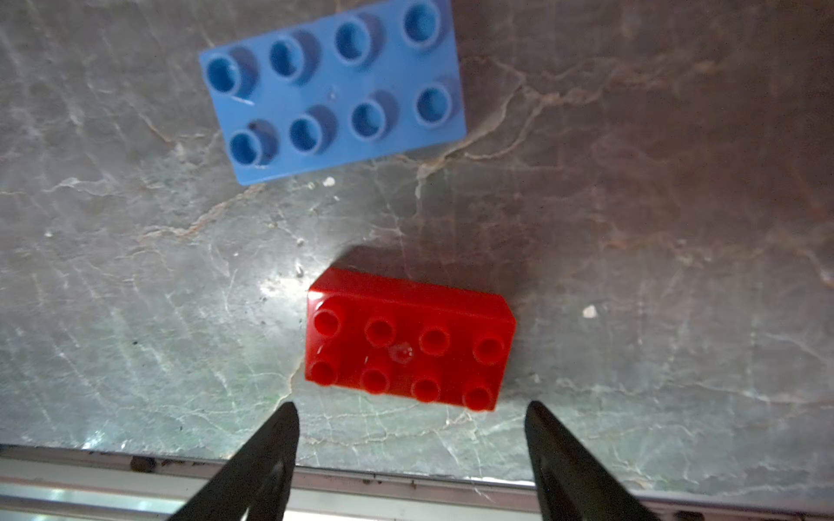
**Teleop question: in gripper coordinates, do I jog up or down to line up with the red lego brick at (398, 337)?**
Up

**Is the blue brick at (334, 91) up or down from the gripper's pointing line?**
Up

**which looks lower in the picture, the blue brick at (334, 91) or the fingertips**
The fingertips

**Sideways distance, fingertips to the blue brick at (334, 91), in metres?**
0.020 metres to the left

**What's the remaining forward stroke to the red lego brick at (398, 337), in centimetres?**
~0.8 centimetres

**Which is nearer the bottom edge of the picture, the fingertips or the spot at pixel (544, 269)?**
The fingertips

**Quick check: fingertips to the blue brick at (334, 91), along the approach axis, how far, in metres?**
~0.021 metres

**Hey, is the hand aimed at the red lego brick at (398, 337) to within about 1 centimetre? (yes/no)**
No

